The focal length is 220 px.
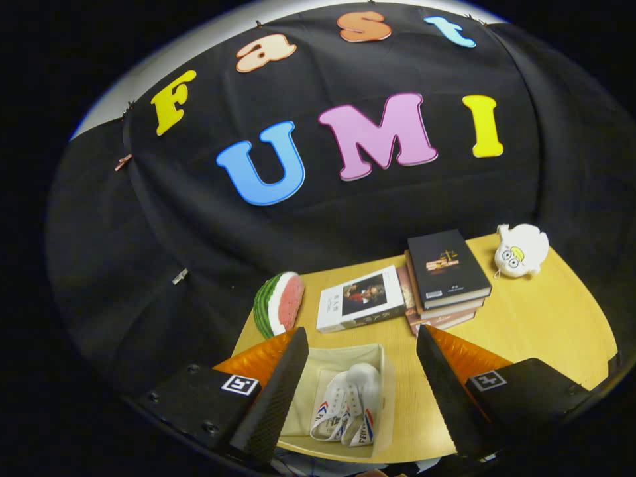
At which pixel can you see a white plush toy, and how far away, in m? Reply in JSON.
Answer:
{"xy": [519, 250], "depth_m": 0.417}

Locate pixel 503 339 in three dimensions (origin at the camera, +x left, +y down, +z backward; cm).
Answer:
(-42.3, 28.0, -31.8)

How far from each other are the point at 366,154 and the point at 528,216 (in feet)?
2.876

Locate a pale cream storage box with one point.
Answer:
(389,391)

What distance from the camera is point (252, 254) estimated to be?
3.160ft

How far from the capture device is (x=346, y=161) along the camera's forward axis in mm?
711

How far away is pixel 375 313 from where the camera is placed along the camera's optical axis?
519mm

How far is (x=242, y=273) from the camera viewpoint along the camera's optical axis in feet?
3.340

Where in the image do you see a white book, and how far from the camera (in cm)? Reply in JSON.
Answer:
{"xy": [360, 298], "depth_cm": 59.2}

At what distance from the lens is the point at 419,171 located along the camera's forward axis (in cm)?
69.0

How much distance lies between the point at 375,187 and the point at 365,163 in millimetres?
106

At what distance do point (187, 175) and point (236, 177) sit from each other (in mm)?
272

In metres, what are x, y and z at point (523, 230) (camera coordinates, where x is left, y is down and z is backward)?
(-0.617, -0.037, -0.442)

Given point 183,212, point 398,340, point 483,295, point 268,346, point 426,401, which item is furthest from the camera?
point 183,212

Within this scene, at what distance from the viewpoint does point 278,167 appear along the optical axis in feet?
2.475

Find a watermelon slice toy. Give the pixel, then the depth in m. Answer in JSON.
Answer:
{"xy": [279, 303], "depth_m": 0.646}

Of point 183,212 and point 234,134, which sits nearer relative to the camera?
point 234,134

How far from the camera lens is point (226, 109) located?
635 millimetres

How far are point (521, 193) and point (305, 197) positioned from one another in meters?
0.964

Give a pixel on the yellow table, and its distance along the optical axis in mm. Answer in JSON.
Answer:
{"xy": [529, 324], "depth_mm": 297}

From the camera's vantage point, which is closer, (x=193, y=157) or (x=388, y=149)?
(x=388, y=149)

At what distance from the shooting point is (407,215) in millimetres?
791
